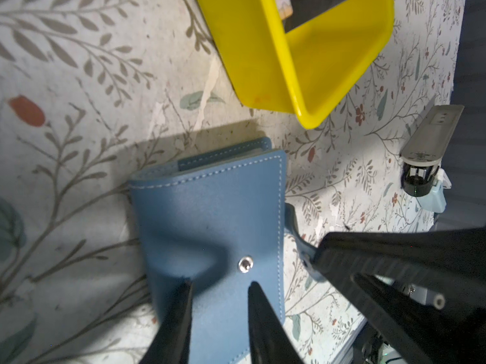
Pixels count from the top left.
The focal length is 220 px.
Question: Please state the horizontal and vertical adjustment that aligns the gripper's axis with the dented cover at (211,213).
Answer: Left by 0.3 centimetres / up by 3.5 centimetres

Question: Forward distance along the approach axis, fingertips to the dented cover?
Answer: 0.8 centimetres

